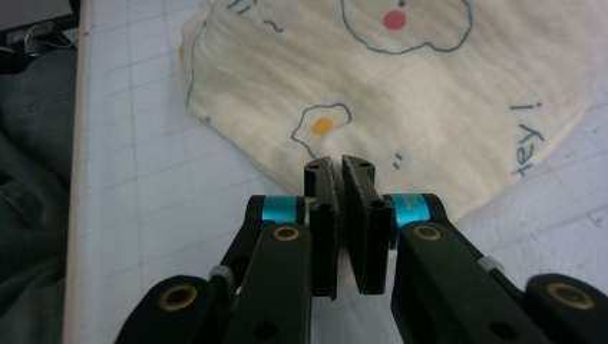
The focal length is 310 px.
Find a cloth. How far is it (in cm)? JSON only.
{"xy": [452, 111], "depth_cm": 13.7}
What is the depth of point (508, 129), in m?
0.132
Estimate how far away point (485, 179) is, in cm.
12.5
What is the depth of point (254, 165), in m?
0.135
